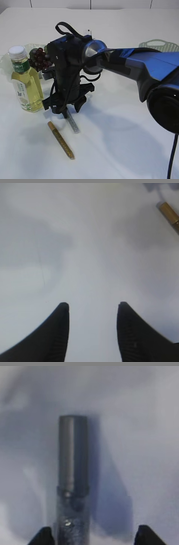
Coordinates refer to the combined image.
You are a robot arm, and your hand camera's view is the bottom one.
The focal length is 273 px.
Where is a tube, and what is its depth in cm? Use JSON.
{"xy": [73, 493], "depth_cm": 11.1}
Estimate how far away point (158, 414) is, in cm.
11.5
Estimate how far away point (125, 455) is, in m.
0.119
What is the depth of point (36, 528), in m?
0.127
